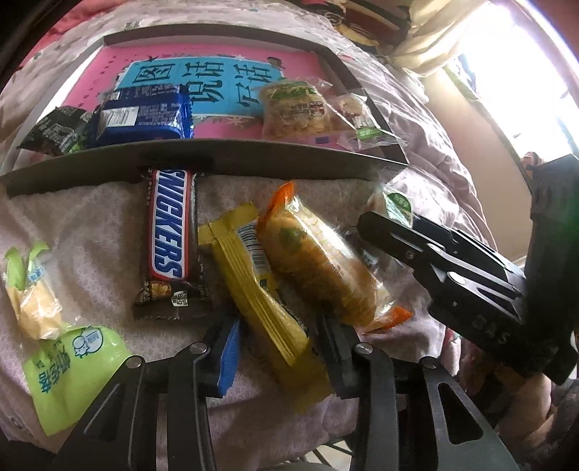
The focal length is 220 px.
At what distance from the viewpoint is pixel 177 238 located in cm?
9.2

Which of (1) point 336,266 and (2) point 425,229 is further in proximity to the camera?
(2) point 425,229

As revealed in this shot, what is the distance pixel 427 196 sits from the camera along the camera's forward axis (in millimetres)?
213

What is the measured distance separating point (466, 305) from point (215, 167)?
0.451 feet

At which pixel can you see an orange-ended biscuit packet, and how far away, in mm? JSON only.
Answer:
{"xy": [318, 261], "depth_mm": 99}

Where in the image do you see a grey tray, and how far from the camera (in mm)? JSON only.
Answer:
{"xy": [253, 159], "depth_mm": 114}

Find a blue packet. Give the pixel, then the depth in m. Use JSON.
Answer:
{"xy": [141, 116], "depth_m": 0.090}

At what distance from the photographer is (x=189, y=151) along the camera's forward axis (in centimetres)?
9.5

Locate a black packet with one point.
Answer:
[54, 134]

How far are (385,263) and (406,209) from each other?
0.040 meters

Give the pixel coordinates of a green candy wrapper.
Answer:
(72,362)

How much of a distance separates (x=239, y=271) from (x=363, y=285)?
5.9 centimetres

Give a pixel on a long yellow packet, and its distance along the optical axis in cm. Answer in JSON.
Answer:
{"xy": [261, 290], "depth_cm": 9.6}

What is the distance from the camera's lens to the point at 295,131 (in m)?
0.132

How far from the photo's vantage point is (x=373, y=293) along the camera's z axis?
0.102m

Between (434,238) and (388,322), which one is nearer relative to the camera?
(388,322)

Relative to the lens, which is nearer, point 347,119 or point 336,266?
point 336,266

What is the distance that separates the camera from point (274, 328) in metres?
0.092

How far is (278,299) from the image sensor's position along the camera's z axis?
3.94 inches

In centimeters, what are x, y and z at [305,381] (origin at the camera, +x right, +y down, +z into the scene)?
(0.9, 5.9, 8.7)

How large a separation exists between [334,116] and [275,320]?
0.433 feet

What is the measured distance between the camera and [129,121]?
0.278 feet

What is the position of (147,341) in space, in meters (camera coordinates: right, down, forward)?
(-0.066, 0.045, 0.085)
